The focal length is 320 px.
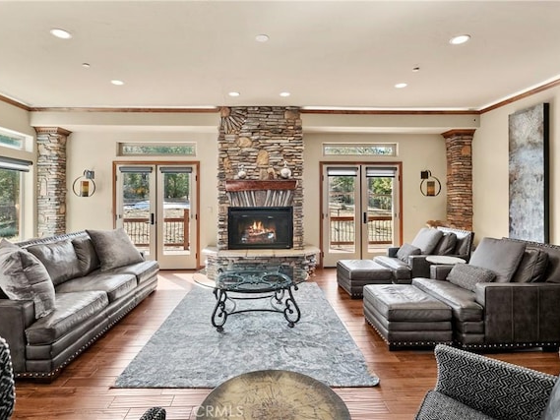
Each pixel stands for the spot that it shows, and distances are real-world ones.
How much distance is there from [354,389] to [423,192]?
525 centimetres

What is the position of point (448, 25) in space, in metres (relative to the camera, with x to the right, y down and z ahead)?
(1.56, -1.72, 2.99)

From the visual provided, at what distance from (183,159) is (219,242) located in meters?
1.85

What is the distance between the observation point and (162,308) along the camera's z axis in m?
3.89

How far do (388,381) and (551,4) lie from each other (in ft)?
10.8

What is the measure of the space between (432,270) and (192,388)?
2.74 m

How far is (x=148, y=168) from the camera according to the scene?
612 centimetres

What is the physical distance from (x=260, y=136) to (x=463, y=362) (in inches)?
187

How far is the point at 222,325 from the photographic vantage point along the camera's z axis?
3.20 metres

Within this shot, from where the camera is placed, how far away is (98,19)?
2760mm

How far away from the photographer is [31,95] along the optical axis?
15.8ft

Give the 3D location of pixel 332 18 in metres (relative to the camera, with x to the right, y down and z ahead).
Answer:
(0.46, -1.71, 2.83)

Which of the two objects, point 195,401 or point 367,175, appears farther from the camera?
point 367,175

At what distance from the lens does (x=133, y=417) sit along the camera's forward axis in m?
1.92

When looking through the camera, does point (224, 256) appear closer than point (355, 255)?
Yes

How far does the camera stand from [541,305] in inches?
106

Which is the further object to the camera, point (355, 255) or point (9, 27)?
point (355, 255)

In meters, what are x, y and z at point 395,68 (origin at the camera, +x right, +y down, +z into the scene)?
(1.41, -1.74, 3.95)

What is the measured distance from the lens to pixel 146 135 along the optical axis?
6.13m

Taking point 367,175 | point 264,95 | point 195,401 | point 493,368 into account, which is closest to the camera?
point 493,368

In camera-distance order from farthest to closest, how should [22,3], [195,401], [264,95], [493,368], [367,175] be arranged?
[367,175] → [264,95] → [22,3] → [195,401] → [493,368]

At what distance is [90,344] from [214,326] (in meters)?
1.10

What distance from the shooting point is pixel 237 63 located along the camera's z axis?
147 inches
